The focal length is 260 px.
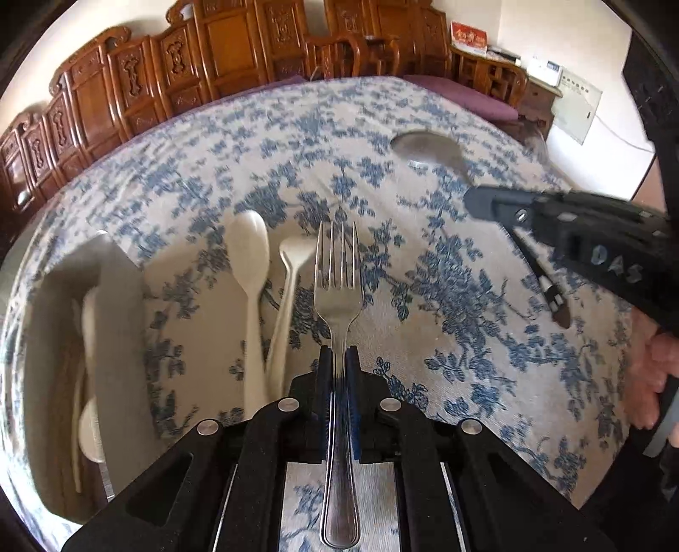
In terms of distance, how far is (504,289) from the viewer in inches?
6.55

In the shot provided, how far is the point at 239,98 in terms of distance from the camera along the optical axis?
442mm

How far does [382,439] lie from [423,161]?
14.4 cm

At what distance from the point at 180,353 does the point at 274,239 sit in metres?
0.109

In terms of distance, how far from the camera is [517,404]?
0.401ft

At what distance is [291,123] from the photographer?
32.2 centimetres

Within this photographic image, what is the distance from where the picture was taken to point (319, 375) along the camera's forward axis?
0.096 meters

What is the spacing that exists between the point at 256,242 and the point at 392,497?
0.592 feet

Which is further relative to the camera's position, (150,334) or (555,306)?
(150,334)

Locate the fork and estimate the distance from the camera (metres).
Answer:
(338,297), 0.152 metres

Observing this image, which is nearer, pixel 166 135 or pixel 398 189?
pixel 398 189

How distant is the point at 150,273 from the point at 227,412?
141mm

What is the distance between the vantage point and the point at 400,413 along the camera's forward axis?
0.241ft

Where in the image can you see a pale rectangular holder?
(64, 340)

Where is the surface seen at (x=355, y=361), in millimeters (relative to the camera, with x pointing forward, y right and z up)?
(107, 7, -31)

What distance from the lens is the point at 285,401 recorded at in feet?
0.265

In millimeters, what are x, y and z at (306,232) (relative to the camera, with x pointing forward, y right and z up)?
(198, -26, 44)

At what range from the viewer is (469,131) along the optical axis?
0.319 m

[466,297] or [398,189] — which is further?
[398,189]
